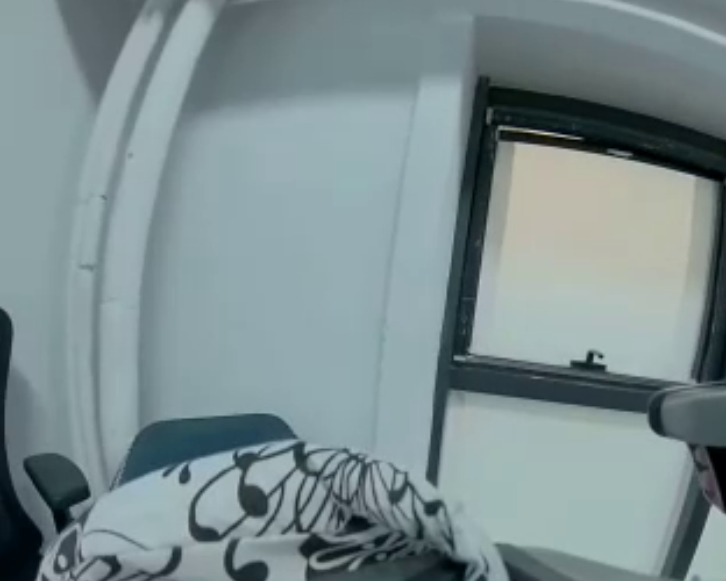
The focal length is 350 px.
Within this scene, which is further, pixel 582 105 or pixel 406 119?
pixel 582 105

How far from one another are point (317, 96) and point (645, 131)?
0.951 m

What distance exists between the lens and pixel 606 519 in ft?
2.614

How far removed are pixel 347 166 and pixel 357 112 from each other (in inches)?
5.44

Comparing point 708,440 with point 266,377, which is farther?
point 266,377

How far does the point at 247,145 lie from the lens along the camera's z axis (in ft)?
3.092

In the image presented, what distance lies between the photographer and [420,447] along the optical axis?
75.3 cm

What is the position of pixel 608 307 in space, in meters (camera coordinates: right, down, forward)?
(0.736, 0.025, 0.901)

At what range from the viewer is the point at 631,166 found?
91.1cm

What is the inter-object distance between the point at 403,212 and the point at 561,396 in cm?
67.4

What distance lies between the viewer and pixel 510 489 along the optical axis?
0.922 m

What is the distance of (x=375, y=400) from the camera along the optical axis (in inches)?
29.80

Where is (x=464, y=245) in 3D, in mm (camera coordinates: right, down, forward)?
(277, -135, 977)

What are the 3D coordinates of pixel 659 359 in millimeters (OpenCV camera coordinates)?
(915, 181, 825)

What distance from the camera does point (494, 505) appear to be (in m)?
0.935

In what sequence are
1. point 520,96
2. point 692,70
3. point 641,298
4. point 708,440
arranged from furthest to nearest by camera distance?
point 520,96, point 641,298, point 692,70, point 708,440

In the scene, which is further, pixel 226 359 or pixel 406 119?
pixel 226 359

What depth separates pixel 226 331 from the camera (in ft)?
2.999

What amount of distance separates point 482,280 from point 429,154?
44.3 centimetres

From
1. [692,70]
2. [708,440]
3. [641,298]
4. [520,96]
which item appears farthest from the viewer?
[520,96]

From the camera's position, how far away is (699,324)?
786mm

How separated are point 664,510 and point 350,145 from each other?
4.818 feet

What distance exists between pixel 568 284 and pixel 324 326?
0.722 meters
